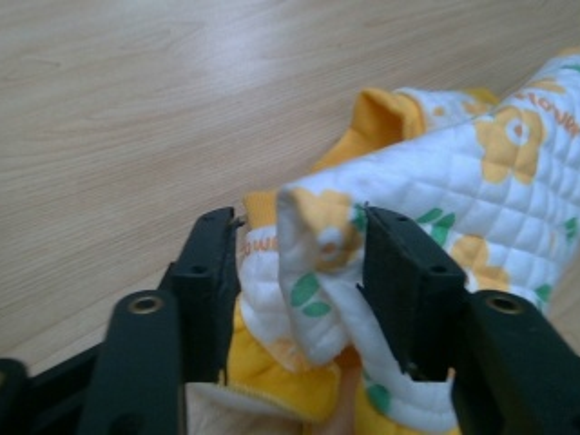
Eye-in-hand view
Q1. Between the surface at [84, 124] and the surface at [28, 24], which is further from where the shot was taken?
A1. The surface at [28, 24].

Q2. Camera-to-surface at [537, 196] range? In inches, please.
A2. Approximately 6.0 inches.

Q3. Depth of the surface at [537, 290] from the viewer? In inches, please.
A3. Approximately 5.4 inches.

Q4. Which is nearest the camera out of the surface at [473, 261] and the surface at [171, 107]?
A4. The surface at [473, 261].

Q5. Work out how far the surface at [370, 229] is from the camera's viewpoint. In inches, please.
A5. Approximately 3.8 inches.

